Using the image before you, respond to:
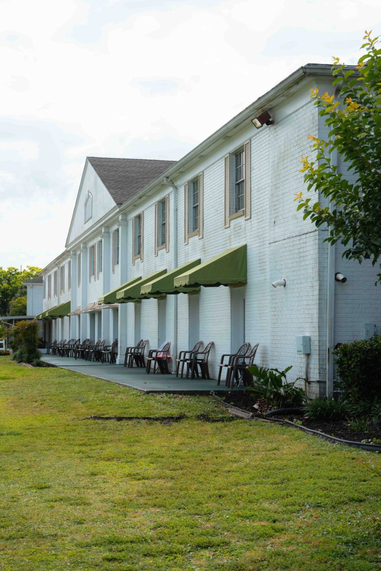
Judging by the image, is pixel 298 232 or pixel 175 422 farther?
pixel 298 232

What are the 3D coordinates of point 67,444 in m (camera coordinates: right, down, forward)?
(-1.56, 2.02, 8.80)

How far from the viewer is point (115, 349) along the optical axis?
27.7 m

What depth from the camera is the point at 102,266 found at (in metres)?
30.4

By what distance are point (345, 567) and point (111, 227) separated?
1020 inches

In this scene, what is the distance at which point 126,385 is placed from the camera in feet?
52.0

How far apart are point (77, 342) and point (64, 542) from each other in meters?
31.3

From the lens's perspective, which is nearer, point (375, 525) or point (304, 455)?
point (375, 525)

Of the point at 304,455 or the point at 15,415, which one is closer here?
the point at 304,455

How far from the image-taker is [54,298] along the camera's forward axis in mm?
48062

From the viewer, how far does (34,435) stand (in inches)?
375

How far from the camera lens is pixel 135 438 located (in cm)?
916

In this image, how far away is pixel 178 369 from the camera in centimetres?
1897

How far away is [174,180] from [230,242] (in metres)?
4.89

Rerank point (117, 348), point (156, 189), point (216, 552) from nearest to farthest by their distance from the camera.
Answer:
point (216, 552) → point (156, 189) → point (117, 348)

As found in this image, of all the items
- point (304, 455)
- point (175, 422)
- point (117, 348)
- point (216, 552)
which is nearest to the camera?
point (216, 552)

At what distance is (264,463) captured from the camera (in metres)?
7.30

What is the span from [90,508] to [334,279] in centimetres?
734

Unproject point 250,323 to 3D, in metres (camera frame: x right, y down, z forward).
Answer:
(1.34, 0.86, 15.51)

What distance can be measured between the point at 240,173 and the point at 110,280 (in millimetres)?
14391

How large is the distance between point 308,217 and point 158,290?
6.58m

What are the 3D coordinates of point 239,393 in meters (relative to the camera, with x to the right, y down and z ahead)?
(0.94, 2.09, 13.40)

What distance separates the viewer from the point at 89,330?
35.1m
